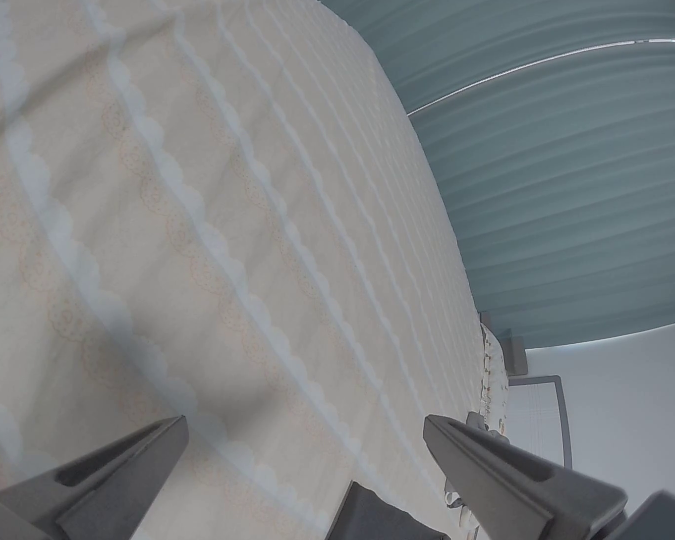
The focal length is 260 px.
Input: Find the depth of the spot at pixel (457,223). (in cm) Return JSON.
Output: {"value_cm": 148.3}
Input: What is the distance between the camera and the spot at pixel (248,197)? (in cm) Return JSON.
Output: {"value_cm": 18.6}
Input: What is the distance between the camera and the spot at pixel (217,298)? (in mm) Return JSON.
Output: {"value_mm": 147}
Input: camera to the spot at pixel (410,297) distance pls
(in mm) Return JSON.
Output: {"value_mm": 429}
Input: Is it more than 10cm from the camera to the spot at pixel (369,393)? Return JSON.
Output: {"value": true}
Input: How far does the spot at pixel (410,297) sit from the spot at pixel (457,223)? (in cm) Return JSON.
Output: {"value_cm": 125.2}
